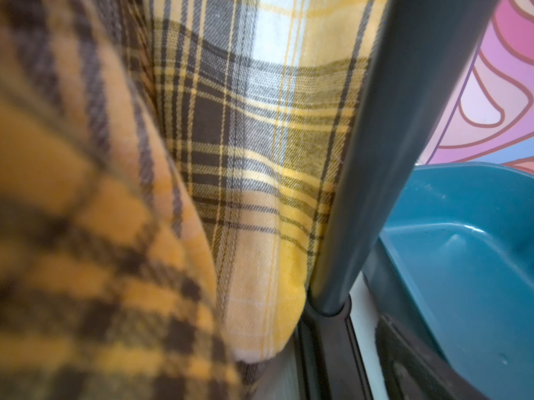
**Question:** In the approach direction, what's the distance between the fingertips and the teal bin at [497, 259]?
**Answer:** 9.7 centimeters

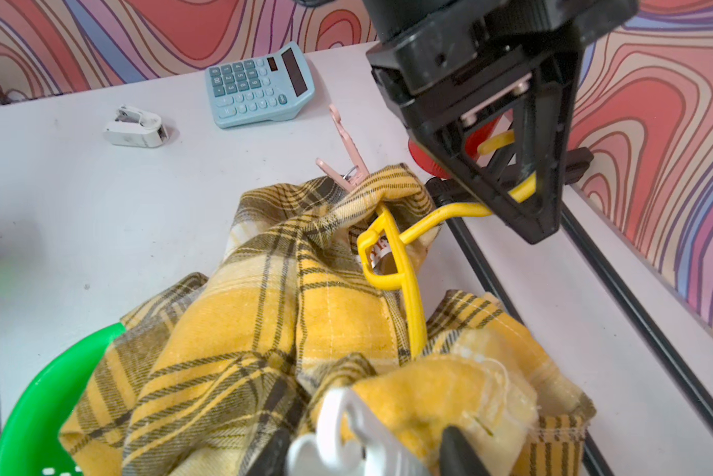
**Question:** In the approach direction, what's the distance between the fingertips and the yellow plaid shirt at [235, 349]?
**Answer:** 5.7 centimeters

